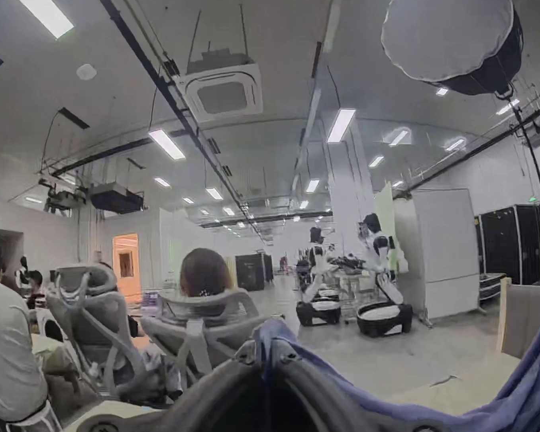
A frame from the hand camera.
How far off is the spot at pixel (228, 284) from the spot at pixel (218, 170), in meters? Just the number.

5.987

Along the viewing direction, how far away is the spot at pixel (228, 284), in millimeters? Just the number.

771

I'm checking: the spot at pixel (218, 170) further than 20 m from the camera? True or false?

False.

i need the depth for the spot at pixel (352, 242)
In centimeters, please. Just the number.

546.4

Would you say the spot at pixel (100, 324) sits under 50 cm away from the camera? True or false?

False.

